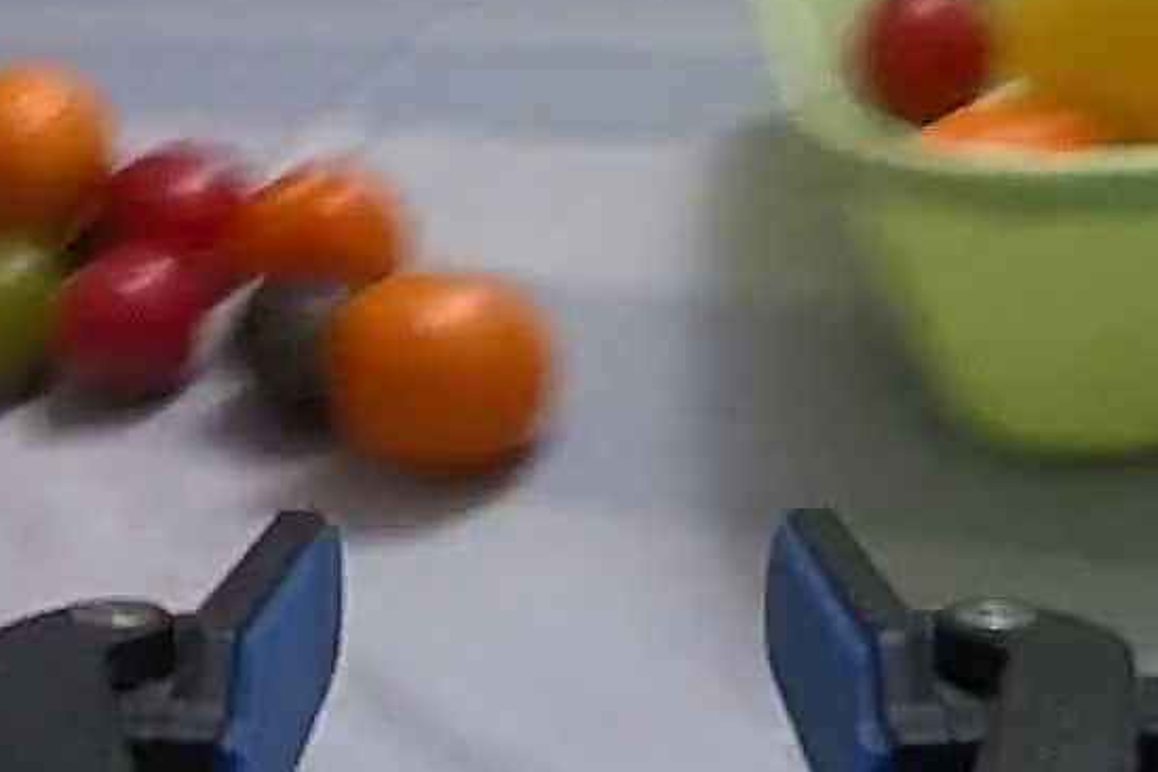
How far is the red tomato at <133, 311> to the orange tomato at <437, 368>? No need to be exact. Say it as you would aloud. six centimetres
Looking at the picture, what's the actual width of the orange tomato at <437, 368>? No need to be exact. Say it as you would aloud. three centimetres
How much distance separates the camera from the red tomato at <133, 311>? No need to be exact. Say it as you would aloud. twenty-five centimetres
